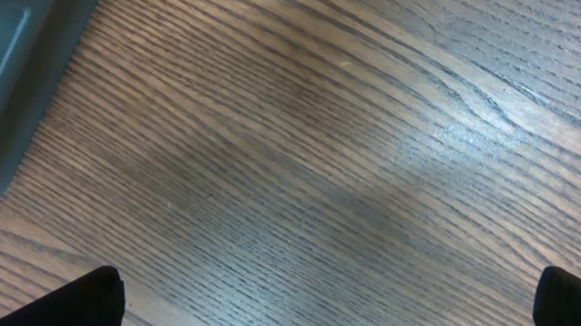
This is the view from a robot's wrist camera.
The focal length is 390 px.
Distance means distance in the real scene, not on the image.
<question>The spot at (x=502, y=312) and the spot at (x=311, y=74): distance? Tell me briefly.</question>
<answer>Roughly 13.4 centimeters in a straight line.</answer>
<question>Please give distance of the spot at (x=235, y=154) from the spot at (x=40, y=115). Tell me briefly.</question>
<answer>Looks like 9.4 centimeters.</answer>
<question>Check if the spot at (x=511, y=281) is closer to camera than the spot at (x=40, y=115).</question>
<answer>Yes.</answer>
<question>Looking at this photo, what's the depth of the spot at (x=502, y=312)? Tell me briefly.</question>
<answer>Depth: 16.5 centimeters.</answer>
